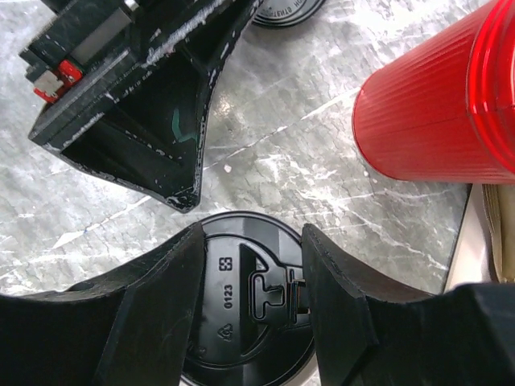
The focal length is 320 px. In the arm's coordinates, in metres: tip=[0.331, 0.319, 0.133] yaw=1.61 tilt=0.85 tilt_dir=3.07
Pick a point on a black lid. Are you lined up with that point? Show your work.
Black lid: pixel (276, 14)
Going straight down, the gripper lands at: (251, 228)
Gap right in the image: about 0.027 m
Gap up in the image: about 0.157 m
Image right, in the arm's axes = (cos(yaw), sin(yaw)) = (cos(1.61), sin(1.61)) = (-0.039, 0.999)
Image up, in the arm's axes = (-sin(yaw), cos(yaw)) = (-0.999, -0.039)
Move = gap right * image right + gap up * image up = 0.027 * (-0.039, 0.999) + 0.157 * (-0.999, -0.039) = (-0.158, 0.021) m
Target = tip + move = (0.331, 0.319) + (-0.158, 0.021) = (0.173, 0.340) m
Distance to move = sqrt((-0.158)^2 + 0.021^2) = 0.159 m
Lined up (within 0.02 m)? 0.159 >= 0.02, so no
